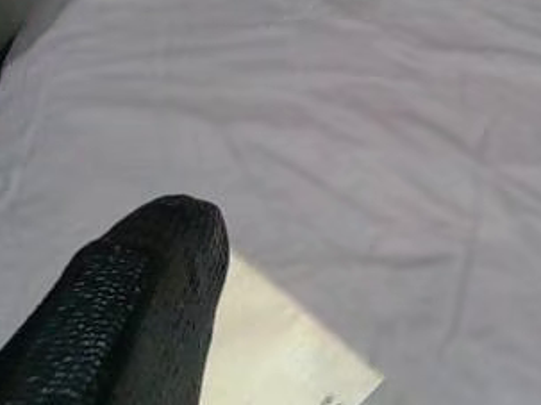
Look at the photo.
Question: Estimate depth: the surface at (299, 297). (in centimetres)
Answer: The depth is 43.2 cm.

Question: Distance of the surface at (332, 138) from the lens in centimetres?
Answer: That's 53.6 cm.

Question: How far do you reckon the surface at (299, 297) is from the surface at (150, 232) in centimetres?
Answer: Best guess: 35.1 cm.

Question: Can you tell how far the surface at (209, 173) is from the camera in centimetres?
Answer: Around 51.5 cm.

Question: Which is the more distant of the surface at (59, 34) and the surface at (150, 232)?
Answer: The surface at (59, 34) is further away.

